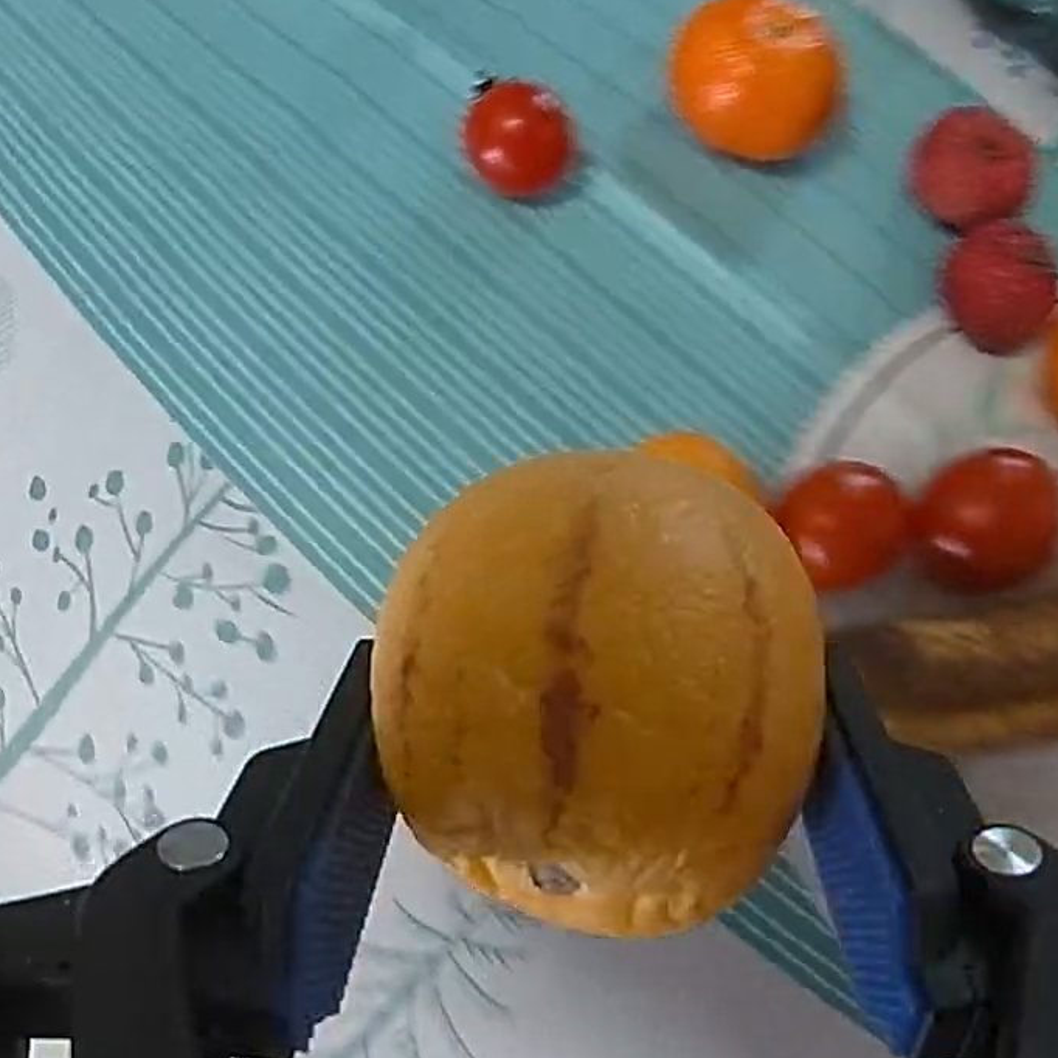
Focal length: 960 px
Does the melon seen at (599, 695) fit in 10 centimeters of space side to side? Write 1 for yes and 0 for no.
1
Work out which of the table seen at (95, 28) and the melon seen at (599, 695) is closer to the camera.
I'd say the melon.
